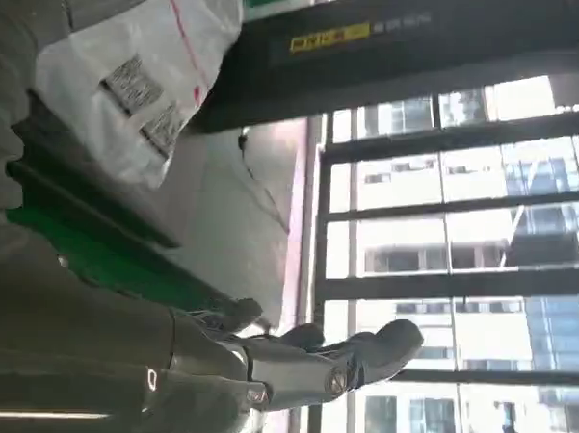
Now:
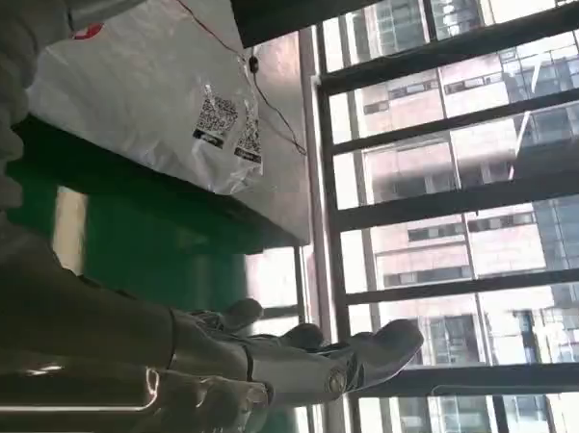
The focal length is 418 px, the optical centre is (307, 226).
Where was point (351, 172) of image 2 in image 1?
[344, 240]
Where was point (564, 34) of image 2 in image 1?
[561, 138]
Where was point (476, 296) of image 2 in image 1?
[458, 385]
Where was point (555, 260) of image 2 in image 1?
[542, 353]
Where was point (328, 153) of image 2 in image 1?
[323, 220]
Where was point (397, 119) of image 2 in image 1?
[396, 195]
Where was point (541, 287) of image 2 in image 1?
[526, 386]
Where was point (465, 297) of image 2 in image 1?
[447, 384]
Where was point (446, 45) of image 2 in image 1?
[449, 133]
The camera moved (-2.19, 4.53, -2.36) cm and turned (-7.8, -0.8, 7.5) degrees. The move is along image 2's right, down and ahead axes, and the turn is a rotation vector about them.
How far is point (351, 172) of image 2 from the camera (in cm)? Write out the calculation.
Match in image 1: (344, 240)
Lens distortion: small
Without the rotation = (344, 240) rotated by (7.8, 0.8, -7.5) degrees = (348, 178)
Parallax in y = 178 - 172 = 6 px, too small to triangulate
Estimated depth ≈ 327.8 cm
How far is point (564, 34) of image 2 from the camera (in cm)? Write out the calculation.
Match in image 1: (561, 138)
Lens distortion: small
Without the rotation = (561, 138) rotated by (7.8, 0.8, -7.5) degrees = (563, 40)
Parallax in y = 40 - 34 = 6 px, too small to triangulate
Estimated depth ≈ 289.9 cm
